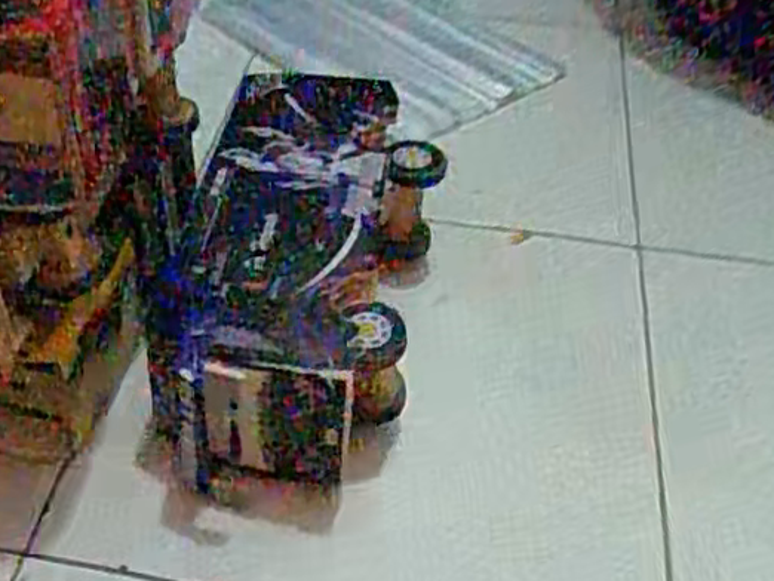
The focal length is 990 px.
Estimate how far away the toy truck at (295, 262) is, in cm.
72.2
